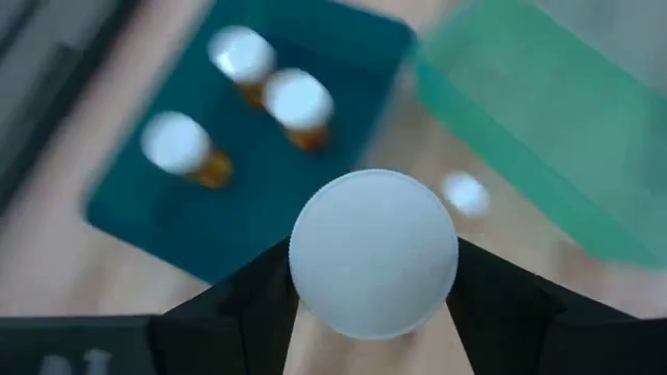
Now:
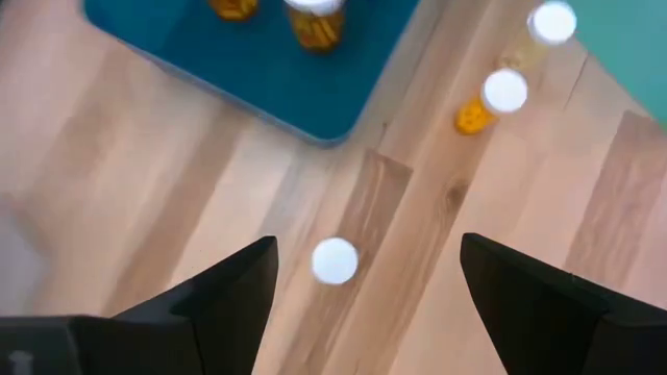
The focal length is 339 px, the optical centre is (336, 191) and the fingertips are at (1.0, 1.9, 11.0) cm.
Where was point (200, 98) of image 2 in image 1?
[172, 278]
